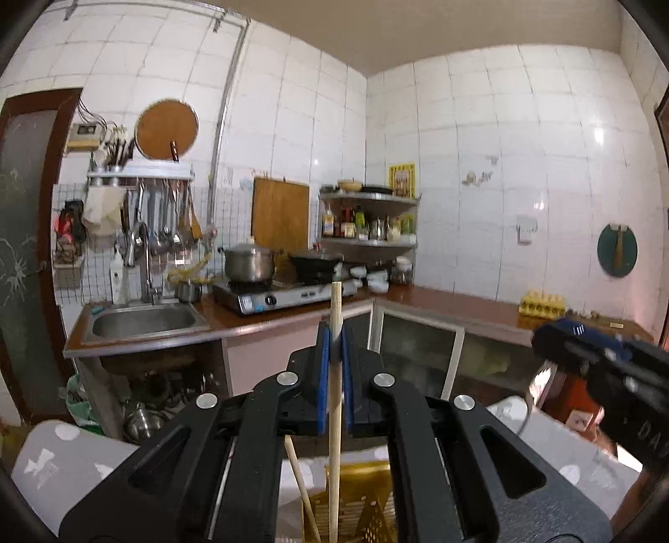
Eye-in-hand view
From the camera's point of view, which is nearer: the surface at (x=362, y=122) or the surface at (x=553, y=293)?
the surface at (x=553, y=293)
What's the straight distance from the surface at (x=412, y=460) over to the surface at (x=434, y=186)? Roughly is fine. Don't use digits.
six feet
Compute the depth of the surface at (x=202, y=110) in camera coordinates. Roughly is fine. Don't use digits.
four feet
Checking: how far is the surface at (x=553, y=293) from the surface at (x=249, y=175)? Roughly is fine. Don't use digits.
seven feet
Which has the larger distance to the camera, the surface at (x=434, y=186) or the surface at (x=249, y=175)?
the surface at (x=434, y=186)
